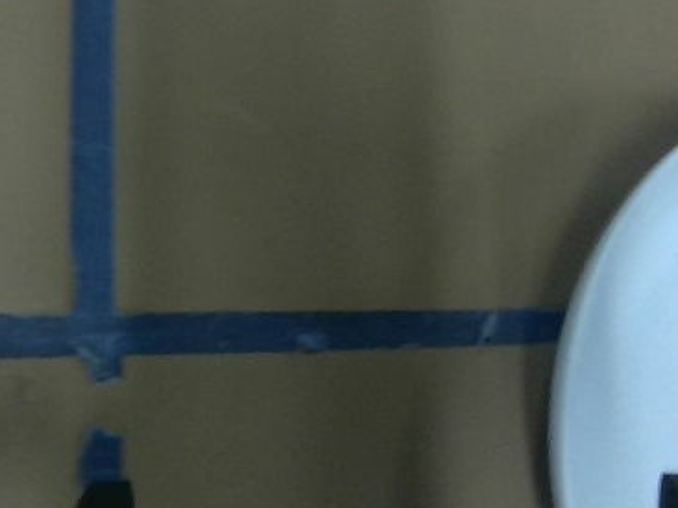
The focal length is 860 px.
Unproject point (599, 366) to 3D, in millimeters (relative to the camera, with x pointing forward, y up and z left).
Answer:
(238, -31, -71)

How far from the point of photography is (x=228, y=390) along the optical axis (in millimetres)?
211

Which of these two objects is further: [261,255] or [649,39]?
[649,39]

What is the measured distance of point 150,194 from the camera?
0.204 meters

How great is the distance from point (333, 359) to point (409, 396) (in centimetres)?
2.3

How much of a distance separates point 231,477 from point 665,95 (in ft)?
0.516

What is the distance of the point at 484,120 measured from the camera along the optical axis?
0.227 m

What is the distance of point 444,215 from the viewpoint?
225mm

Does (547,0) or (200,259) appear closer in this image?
(200,259)

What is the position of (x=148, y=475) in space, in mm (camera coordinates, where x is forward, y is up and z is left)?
(207, -53, 45)

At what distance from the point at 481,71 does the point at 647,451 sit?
115 millimetres

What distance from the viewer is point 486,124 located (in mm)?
227

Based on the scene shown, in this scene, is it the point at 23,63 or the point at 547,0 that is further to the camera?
the point at 547,0

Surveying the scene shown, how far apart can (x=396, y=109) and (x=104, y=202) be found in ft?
0.253

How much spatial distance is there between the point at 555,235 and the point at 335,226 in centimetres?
6.2

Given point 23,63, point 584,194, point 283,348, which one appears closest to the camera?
point 23,63

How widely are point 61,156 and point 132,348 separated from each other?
0.158ft

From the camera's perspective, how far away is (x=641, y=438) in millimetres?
242

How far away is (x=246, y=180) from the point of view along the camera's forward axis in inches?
8.27

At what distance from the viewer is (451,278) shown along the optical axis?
22.6cm

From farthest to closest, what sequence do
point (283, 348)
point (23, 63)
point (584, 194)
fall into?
point (584, 194), point (283, 348), point (23, 63)

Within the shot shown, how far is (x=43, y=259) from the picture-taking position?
198 mm

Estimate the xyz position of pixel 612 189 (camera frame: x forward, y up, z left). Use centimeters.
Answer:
(23.8, 1.8, -7.6)
